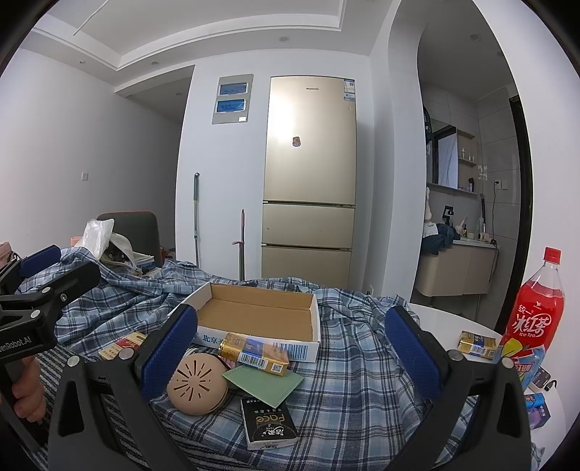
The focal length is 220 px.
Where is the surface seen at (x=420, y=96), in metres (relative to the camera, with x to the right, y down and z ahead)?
(0.910, -1.013, 1.098)

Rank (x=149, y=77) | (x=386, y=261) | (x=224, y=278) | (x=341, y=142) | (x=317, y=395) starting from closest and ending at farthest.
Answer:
(x=317, y=395) → (x=224, y=278) → (x=341, y=142) → (x=386, y=261) → (x=149, y=77)

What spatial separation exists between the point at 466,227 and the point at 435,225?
2.460ft

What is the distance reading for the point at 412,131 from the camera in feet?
3.807

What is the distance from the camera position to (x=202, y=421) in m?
0.165

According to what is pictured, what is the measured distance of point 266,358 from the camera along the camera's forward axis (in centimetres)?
24.2

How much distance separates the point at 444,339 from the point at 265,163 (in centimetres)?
117.7

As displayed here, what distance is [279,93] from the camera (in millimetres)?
1129

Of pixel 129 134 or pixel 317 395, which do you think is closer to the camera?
pixel 317 395

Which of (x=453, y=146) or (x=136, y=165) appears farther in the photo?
(x=136, y=165)

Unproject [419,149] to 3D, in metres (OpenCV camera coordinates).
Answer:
(0.843, -0.603, 1.176)

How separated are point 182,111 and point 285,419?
384.4 cm

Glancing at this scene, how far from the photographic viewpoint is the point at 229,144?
1.700m

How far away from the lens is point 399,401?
7.73 inches

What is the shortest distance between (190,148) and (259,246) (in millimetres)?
1083

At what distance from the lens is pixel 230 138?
1.691 metres

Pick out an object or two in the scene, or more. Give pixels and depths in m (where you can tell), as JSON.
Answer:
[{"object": "gold pack", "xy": [254, 353], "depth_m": 0.243}, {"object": "green card", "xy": [265, 386], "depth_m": 0.209}, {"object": "open empty cardboard box", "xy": [257, 315], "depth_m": 0.431}, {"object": "black Face tissue pack", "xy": [268, 424], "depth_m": 0.162}, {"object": "white table", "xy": [446, 322], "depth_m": 0.393}, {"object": "red iced-tea bottle", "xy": [533, 326]}]

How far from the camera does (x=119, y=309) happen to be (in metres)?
0.341
